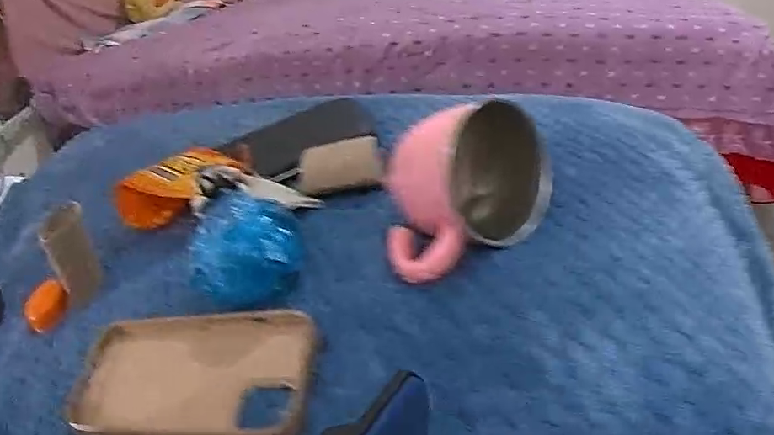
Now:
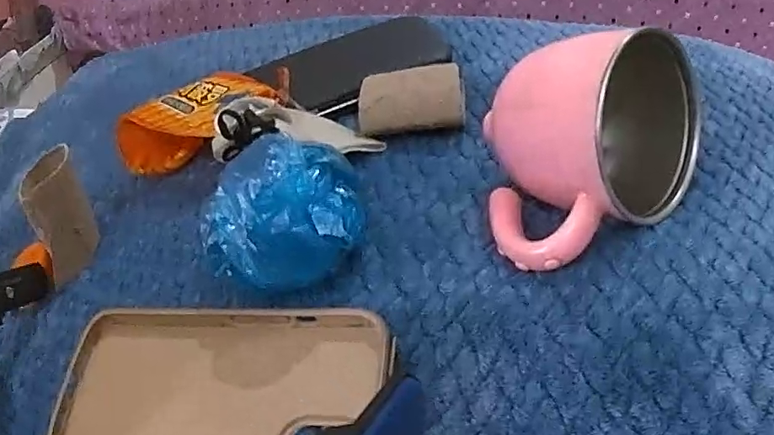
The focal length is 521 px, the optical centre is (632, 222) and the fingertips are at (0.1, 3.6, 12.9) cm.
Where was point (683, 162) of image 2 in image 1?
[532, 199]
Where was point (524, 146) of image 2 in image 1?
[411, 195]
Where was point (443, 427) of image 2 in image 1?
[346, 386]
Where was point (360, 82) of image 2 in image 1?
[301, 153]
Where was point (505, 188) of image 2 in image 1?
[400, 227]
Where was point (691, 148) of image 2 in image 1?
[538, 188]
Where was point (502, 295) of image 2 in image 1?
[393, 300]
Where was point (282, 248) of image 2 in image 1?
[244, 270]
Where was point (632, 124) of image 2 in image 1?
[499, 174]
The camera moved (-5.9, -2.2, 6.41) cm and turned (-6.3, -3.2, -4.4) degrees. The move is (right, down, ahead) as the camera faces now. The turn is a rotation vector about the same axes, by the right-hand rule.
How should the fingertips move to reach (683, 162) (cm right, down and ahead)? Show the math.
Match in image 1: (532, 199)
Lens distortion: small
Without the rotation = (532, 199) rotated by (6.3, 3.2, 4.4) degrees = (565, 135)
Disparity in x = 565 - 683 = -118 px
Pixels from centre = 565 - 632 = -67 px
Depth = (focal length · move right - pixels from centre · move ahead) / disparity = (521 · (-5.9) - (-67) · 6.41) / (-118) = (-3073.9 - (-429.47)) / (-118) = -2644.43 / (-118) = 22.4 cm
Right of the camera = (x - centre x) · depth / focal length = (683 - 632) · 22.4 / 521 = 2.2 cm
Down from the camera = (y - centre y) · depth / focal length = (162 - 222) · 22.4 / 521 = -2.6 cm
From the fingertips = (right, down, depth) - fingertips = (2.2, -2.6, 22.4) - (0.1, 3.6, 12.9) = (2.1, -6.2, 9.5) cm
Would the fingertips close on that exact spot? no
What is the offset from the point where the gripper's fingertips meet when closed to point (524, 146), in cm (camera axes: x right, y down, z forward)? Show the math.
Match in image 1: (411, 195)
Lens distortion: too large to triangulate
Depth ≈ 19.4 cm
Right of the camera = (x - centre x) · depth / focal length = (524 - 632) · 19.4 / 521 = -4.0 cm
Down from the camera = (y - centre y) · depth / focal length = (146 - 222) · 19.4 / 521 = -2.8 cm
From the fingertips = (right, down, depth) - fingertips = (-4.0, -2.8, 19.4) - (0.1, 3.6, 12.9) = (-4.1, -6.4, 6.5) cm
Would the fingertips close on that exact spot? no
